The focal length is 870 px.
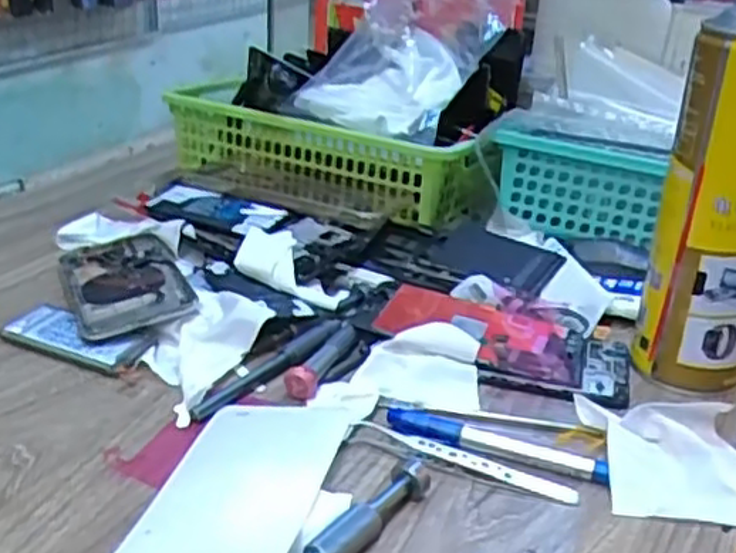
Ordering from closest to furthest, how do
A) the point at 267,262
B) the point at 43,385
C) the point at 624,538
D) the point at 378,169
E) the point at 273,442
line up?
1. the point at 624,538
2. the point at 273,442
3. the point at 43,385
4. the point at 267,262
5. the point at 378,169

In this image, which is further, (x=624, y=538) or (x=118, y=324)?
(x=118, y=324)

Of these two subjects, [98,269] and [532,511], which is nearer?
[532,511]

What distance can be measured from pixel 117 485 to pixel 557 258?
32.2 cm

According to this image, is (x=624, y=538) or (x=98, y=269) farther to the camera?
(x=98, y=269)

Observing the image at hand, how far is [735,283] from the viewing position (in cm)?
46.1

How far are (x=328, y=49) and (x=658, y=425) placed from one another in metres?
0.53

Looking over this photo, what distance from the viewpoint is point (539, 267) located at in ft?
1.90

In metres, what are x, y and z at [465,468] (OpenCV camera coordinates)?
(0.047, 0.093, 0.422)

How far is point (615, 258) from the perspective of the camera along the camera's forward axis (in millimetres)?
587

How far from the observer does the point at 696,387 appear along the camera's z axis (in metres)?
0.49

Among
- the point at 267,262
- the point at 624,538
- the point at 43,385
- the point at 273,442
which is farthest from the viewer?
the point at 267,262

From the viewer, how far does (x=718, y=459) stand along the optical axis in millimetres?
432

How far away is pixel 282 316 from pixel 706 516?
0.25 meters

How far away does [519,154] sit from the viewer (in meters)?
0.64

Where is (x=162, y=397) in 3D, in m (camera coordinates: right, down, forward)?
(-0.112, 0.066, 0.472)

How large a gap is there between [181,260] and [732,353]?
1.149ft

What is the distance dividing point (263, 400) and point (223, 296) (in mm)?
88

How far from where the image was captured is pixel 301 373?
1.540 feet

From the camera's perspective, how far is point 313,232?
1.950 ft

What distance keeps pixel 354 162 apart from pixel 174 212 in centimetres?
14.7

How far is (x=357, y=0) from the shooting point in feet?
2.70

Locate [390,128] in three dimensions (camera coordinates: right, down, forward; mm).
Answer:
(17, -117, 686)
